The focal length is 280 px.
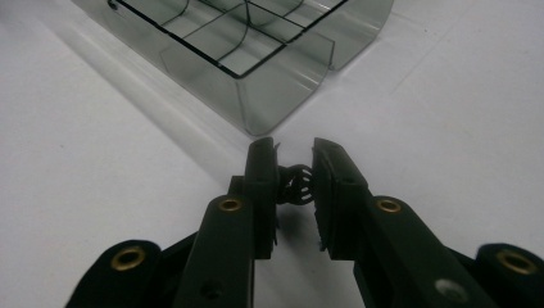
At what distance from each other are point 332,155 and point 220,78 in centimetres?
5.2

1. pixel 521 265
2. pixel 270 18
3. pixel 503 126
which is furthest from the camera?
pixel 270 18

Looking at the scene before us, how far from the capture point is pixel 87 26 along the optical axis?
0.20m

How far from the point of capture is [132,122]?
0.484 ft

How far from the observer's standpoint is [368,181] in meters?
0.12

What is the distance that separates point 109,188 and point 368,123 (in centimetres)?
12.7

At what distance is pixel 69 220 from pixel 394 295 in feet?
0.42

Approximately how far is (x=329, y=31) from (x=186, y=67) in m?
0.07

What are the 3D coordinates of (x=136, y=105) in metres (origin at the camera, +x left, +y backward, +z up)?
(0.075, -0.154, 0.027)

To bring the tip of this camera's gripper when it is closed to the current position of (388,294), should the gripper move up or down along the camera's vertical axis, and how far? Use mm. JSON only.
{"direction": "down", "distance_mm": 22}

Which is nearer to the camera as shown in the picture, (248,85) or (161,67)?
(248,85)

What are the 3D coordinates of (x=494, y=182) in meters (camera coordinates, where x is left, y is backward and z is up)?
(-0.097, -0.120, -0.013)

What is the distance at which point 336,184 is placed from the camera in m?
0.07

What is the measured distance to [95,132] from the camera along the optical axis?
145 mm

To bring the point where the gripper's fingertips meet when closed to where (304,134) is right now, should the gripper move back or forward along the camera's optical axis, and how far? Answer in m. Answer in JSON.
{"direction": "forward", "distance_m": 0.026}

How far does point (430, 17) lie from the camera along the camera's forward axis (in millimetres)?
186

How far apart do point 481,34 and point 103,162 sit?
0.23 metres

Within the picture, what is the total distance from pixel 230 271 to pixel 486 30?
0.22 meters

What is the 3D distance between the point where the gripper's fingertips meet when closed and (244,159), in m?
0.03

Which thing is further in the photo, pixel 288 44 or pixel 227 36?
pixel 227 36

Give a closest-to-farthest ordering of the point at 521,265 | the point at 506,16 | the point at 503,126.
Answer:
the point at 521,265 < the point at 503,126 < the point at 506,16

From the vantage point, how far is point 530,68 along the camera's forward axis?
15.7 centimetres

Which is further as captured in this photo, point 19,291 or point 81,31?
point 81,31

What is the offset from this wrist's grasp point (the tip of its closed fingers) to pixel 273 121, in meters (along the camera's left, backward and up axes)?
(0.008, -0.022, 0.022)

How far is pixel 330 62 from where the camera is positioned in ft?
0.47

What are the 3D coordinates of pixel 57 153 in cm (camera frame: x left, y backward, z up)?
(10.8, -13.9, 0.0)

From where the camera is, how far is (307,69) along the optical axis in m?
0.13
